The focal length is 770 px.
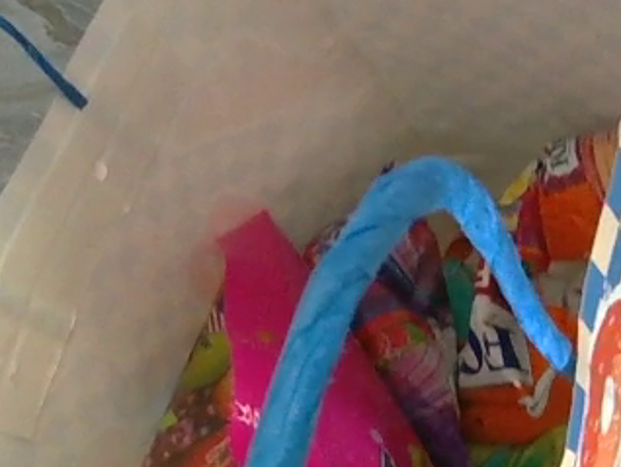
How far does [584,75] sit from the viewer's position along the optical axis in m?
0.29

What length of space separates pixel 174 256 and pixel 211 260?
0.070ft

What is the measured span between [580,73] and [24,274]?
0.21 m

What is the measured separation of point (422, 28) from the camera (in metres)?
0.31

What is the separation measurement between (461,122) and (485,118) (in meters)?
0.01

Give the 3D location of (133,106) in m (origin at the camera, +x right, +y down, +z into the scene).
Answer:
(-0.065, -0.047, 0.277)

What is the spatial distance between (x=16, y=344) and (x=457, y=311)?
0.17 meters

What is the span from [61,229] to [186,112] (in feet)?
0.22

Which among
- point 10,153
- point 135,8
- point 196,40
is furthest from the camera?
point 10,153

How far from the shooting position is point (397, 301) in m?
0.31

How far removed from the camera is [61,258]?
0.27 m

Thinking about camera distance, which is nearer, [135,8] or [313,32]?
[135,8]

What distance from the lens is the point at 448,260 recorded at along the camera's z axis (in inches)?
12.74

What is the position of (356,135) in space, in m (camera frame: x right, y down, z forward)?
(0.020, -0.045, 0.359)

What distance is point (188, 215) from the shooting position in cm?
31.3

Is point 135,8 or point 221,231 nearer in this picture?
point 135,8

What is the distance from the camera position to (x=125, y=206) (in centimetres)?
28.9

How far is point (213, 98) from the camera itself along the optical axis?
0.988ft

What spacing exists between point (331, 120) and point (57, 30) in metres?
0.48

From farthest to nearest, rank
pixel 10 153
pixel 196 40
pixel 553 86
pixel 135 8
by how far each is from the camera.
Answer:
pixel 10 153 → pixel 553 86 → pixel 196 40 → pixel 135 8

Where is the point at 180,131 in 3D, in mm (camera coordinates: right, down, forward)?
(-51, -40, 297)

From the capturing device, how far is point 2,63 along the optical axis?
733 mm

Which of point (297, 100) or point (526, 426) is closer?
point (526, 426)
